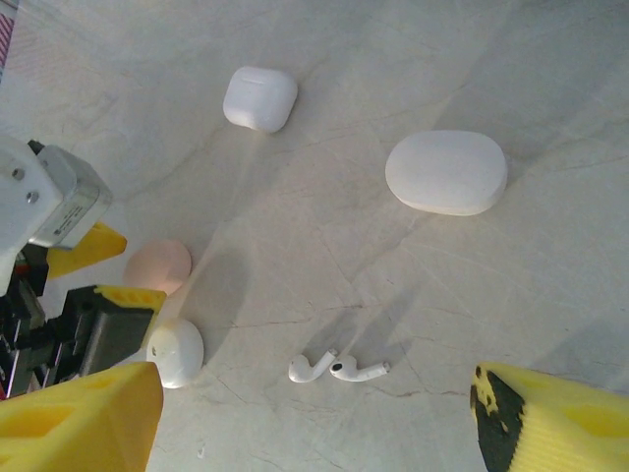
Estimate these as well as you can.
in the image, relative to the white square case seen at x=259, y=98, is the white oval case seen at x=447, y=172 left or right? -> Right
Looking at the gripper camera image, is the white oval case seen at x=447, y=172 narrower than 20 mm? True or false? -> False
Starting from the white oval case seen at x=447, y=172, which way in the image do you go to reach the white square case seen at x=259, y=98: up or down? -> Up
